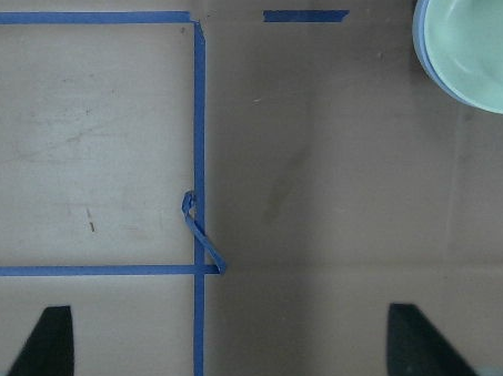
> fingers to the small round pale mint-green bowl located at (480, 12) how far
39.6 centimetres
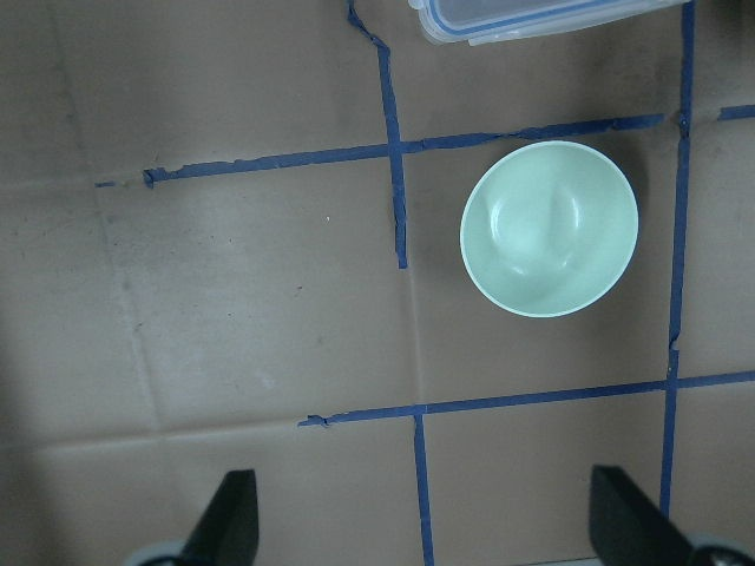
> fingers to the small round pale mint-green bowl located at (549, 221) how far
34.2 centimetres
